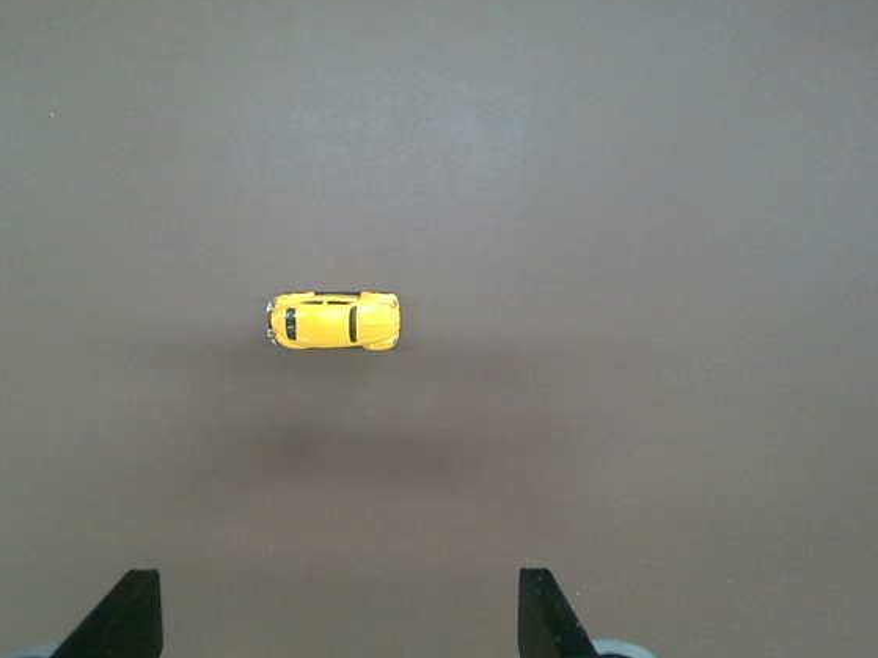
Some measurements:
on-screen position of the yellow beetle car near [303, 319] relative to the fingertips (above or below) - above
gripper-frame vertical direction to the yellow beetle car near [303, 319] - up
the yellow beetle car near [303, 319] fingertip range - 33.2cm
